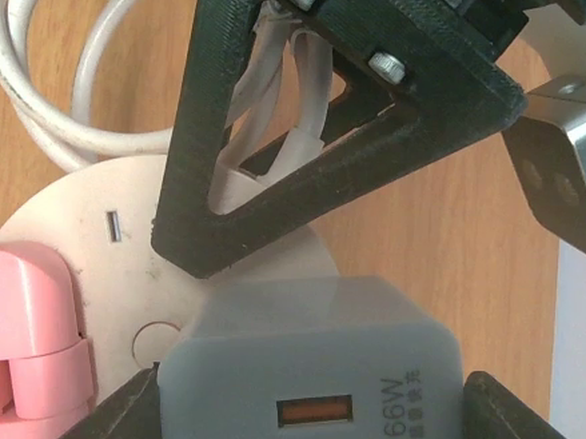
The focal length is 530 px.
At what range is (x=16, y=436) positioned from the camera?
0.121 meters

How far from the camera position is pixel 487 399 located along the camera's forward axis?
3.04 inches

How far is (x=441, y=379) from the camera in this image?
8.4 centimetres

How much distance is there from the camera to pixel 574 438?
1.717 ft

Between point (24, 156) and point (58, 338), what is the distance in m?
0.144

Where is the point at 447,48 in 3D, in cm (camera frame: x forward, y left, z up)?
(8.9, -2.7, 2.9)

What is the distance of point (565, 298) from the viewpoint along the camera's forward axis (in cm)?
54.3

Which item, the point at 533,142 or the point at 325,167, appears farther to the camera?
the point at 533,142

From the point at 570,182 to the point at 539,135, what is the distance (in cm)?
1.4

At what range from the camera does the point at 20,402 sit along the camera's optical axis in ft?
0.397

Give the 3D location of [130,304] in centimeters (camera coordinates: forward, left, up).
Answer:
(13.5, 4.1, -2.2)

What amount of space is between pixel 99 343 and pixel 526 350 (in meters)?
0.471

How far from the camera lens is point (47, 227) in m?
0.132

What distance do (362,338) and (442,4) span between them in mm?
57

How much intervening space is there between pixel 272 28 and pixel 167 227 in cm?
5.6

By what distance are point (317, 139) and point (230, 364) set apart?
0.072 metres

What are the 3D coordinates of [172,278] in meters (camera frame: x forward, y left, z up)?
(0.135, 0.030, -0.015)

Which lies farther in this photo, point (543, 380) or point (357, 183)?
point (543, 380)

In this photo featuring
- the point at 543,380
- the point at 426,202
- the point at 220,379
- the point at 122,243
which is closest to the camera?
the point at 220,379

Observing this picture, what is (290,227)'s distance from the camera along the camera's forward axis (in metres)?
0.112

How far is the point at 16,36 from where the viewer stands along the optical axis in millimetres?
140

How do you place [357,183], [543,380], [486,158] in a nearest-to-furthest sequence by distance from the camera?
[357,183] → [486,158] → [543,380]

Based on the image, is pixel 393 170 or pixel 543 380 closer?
pixel 393 170
